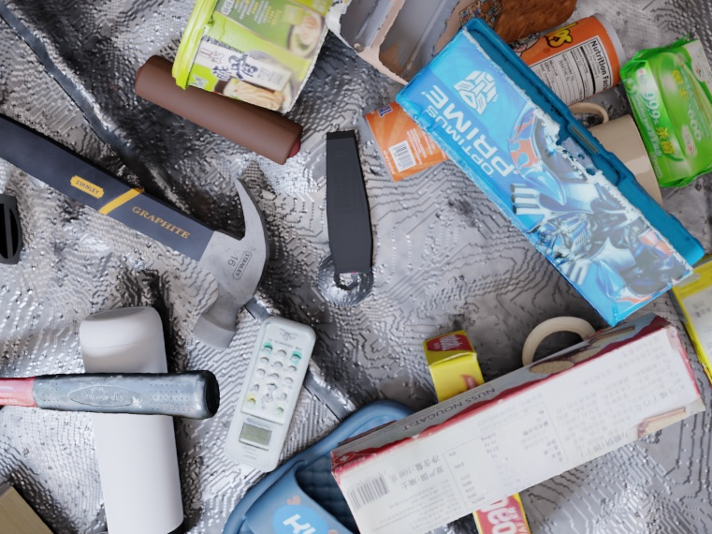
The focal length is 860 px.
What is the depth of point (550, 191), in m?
0.607
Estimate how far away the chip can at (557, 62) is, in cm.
71.5
